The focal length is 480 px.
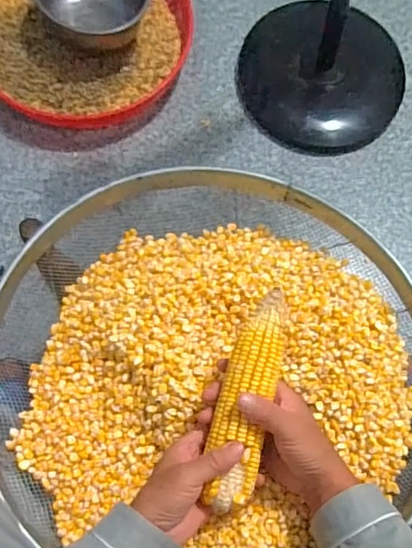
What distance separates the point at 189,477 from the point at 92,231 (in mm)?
700

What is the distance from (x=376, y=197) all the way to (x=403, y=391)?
0.63m

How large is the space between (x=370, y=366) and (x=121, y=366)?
0.928ft

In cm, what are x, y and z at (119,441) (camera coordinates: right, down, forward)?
(-9.7, 18.8, 50.9)

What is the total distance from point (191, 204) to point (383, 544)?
82.5 centimetres

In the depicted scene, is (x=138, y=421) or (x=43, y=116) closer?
(x=138, y=421)

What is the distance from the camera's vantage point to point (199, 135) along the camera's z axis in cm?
114.0

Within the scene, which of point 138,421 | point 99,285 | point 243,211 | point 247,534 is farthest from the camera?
point 243,211

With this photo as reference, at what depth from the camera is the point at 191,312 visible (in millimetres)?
556

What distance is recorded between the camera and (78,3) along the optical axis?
1.18 m

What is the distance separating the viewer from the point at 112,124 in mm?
1142

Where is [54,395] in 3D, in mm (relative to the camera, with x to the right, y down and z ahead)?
(-173, 142, 536)

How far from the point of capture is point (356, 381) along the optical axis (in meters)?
0.52

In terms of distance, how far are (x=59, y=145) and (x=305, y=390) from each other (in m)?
0.82

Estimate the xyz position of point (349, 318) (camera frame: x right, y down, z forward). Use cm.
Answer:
(16.8, 5.7, 55.9)

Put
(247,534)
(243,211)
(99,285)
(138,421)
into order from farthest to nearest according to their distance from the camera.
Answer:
(243,211) → (99,285) → (138,421) → (247,534)

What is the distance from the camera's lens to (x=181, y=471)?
389mm

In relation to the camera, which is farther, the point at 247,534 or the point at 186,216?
the point at 186,216

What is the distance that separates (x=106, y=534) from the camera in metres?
0.37

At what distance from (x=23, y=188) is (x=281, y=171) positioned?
1.756ft

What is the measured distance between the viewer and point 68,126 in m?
1.14

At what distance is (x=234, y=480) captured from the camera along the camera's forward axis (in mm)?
416

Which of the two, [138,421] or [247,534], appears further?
[138,421]
